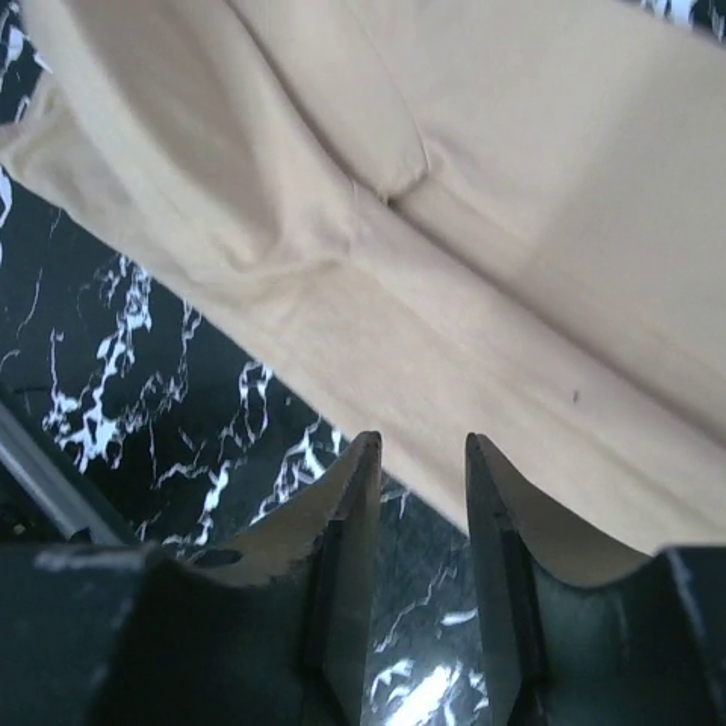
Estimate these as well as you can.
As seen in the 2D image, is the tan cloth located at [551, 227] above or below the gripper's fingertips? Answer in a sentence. In the 2D image, the tan cloth located at [551, 227] is above the gripper's fingertips.
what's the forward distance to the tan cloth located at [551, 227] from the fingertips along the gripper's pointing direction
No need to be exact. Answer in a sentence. The along-axis distance from the fingertips to the tan cloth works out to 0.12m.
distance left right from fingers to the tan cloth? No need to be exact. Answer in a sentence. Relative to the jaws, the side-to-side position of the tan cloth is 0.05m to the right.
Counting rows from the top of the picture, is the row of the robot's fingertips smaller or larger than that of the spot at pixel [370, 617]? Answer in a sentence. The row number is smaller for the robot's fingertips.
